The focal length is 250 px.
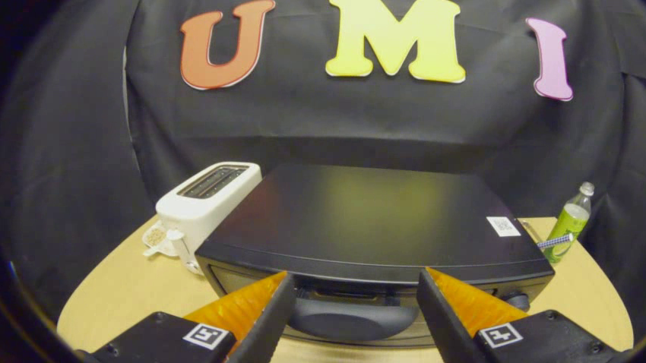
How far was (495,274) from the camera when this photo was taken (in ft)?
0.451

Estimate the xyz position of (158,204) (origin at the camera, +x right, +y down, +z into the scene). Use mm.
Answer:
(-259, 40, 314)

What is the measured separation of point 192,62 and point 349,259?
72.7cm

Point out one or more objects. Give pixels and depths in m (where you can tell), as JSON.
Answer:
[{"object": "toaster oven", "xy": [371, 225], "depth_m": 0.213}, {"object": "green bottle", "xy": [568, 222]}, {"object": "table", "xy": [116, 289]}, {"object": "white toaster", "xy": [207, 206], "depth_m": 0.310}]

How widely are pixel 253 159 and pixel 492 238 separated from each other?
0.567 meters

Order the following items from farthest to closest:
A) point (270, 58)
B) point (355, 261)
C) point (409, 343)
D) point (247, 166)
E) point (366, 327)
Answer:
point (270, 58) → point (247, 166) → point (409, 343) → point (355, 261) → point (366, 327)

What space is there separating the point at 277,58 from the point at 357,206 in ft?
1.641

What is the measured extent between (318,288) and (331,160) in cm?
44.6

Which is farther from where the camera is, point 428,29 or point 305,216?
point 428,29

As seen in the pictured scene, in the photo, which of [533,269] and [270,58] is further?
[270,58]

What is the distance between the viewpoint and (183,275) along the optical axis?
1.172 feet

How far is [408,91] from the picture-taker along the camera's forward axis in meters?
0.507

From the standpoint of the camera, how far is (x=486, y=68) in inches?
17.47

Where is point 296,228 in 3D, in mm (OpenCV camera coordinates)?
(-25, 48, 214)

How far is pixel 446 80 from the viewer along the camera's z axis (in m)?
0.480

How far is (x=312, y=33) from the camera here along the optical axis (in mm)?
500

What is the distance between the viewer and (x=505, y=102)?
0.455m

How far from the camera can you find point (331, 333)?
0.439 ft
